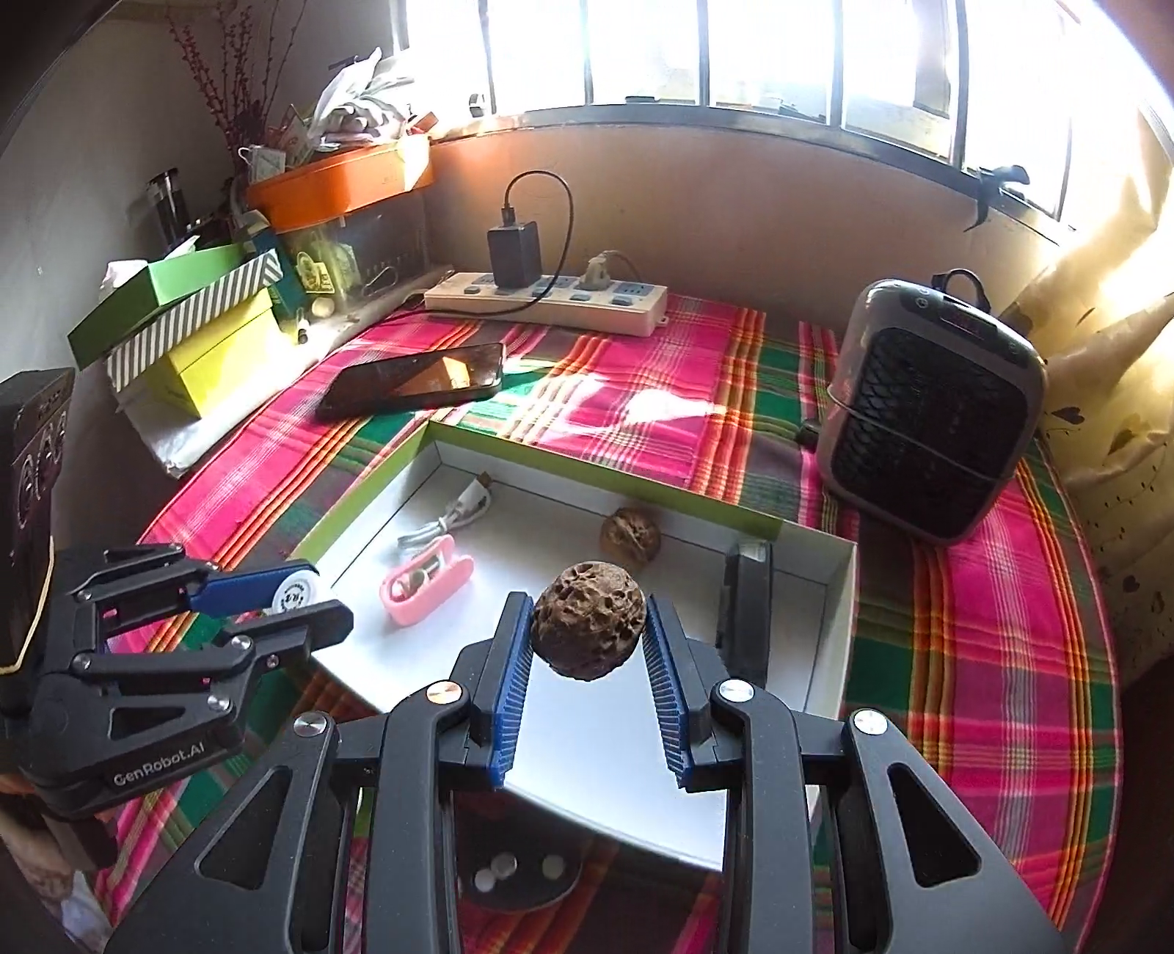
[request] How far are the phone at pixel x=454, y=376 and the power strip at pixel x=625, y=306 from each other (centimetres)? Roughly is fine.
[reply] Somewhere around 16 centimetres.
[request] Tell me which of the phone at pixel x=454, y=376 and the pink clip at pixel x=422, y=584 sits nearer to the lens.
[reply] The pink clip is the nearer one.
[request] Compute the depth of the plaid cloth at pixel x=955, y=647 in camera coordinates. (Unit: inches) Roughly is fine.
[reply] I'd estimate 7 inches.
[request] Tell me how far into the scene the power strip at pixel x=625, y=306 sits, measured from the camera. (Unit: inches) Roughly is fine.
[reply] 15 inches or so.
